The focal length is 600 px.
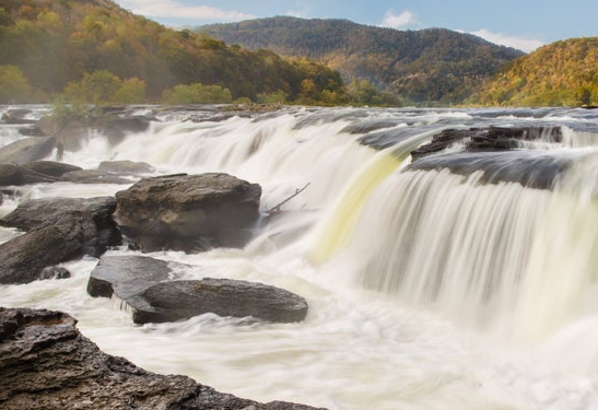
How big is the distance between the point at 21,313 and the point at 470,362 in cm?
416

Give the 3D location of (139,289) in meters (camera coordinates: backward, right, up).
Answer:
(-7.78, -1.96, -1.07)

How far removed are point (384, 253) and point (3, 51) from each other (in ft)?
214

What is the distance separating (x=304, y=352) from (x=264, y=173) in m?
11.3

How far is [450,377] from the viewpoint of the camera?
5606mm

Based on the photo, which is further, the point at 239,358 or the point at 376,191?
the point at 376,191

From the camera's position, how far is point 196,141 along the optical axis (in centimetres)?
2228

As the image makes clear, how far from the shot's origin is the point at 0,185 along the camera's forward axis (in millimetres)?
16272

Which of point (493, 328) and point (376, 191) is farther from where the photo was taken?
point (376, 191)

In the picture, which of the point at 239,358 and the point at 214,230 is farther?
the point at 214,230

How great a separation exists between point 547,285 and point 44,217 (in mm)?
9105

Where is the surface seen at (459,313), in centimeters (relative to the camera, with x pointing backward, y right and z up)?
(-749, 207, -139)

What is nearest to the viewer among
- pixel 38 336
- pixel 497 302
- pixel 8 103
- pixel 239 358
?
pixel 38 336

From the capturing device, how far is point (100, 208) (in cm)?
1178

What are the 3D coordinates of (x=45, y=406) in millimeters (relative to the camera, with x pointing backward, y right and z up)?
(-3278, -1314, -1060)

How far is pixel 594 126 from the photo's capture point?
13921 millimetres

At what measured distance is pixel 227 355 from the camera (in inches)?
242

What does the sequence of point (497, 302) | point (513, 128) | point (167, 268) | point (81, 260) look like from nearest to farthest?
1. point (497, 302)
2. point (167, 268)
3. point (81, 260)
4. point (513, 128)

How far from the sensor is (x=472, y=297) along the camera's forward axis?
7548mm

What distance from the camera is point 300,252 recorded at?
10755 mm

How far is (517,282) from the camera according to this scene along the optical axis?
7316 mm

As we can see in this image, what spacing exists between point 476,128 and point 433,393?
8.51 metres

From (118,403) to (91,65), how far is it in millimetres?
75426
